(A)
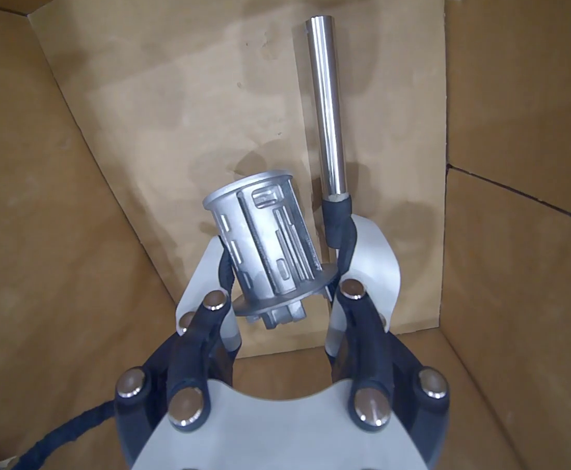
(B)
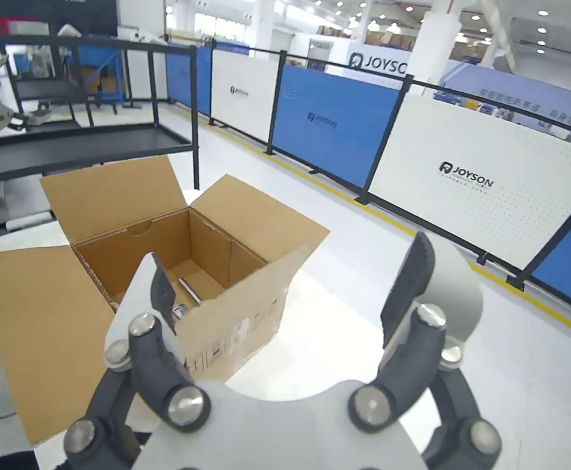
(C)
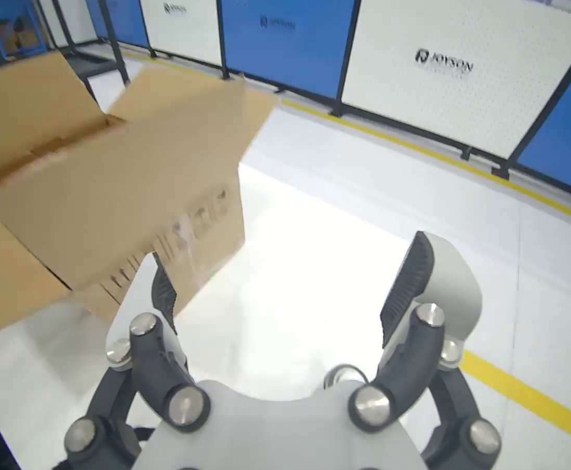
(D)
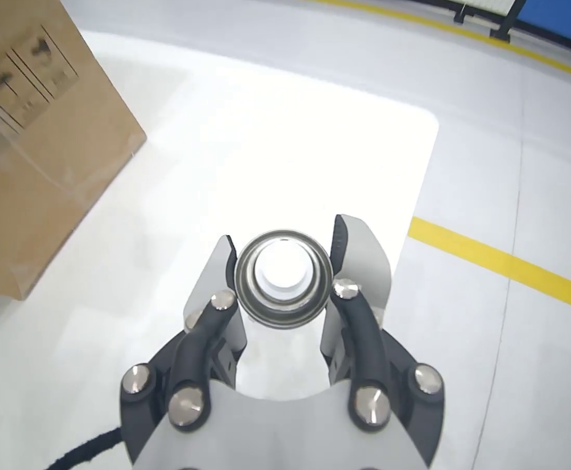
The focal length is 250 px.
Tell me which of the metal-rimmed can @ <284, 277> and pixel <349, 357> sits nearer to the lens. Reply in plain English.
That's pixel <349, 357>.
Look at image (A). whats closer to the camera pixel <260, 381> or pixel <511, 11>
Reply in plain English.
Pixel <511, 11> is the nearer one.
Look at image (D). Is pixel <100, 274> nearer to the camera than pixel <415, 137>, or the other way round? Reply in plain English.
Pretty sure it's pixel <100, 274>.
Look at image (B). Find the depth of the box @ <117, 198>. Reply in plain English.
The depth is 46.9 centimeters.
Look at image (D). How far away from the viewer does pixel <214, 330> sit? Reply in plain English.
It's roughly 8.2 centimeters from the lens.
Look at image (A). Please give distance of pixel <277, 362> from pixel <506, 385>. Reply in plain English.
My estimate is 16.9 centimeters.
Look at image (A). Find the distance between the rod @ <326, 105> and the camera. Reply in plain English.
Estimated at 12.7 centimeters.
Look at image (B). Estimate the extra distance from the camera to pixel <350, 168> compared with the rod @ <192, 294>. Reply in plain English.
It's 202.1 centimeters deeper.
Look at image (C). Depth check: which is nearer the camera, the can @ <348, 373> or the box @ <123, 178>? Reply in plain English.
The box is in front.
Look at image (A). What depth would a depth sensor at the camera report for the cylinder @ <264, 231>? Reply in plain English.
I'd say 10.7 centimeters.
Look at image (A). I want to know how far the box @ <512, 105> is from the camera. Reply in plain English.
The camera is 8.8 centimeters from the box @ <512, 105>.
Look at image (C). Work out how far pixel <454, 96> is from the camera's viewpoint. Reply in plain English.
The camera is 166.3 centimeters from pixel <454, 96>.
